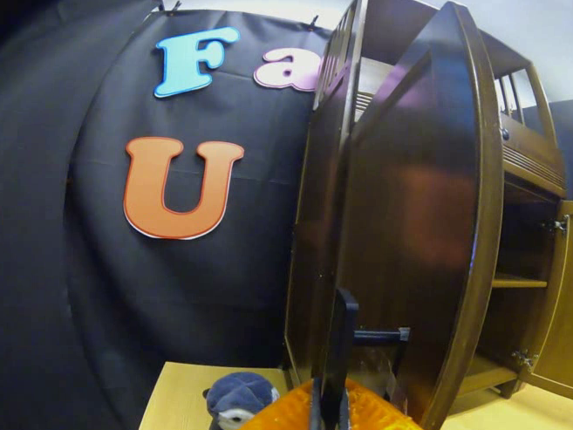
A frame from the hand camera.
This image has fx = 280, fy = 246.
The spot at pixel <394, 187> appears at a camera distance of 20 centimetres.
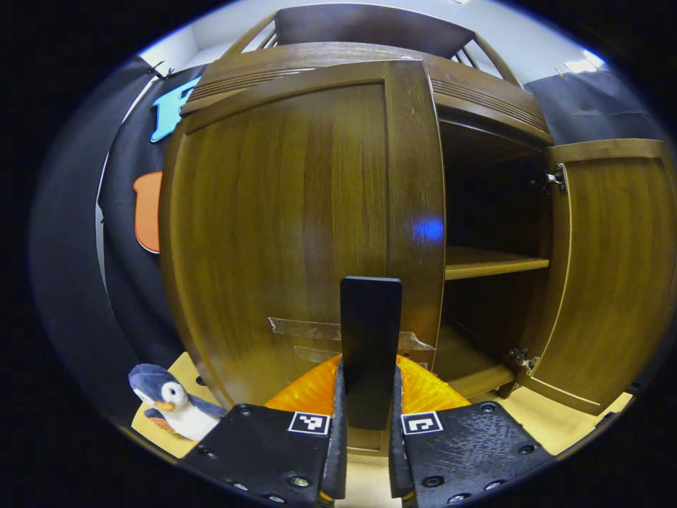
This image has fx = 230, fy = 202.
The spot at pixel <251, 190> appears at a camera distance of 17 centimetres.
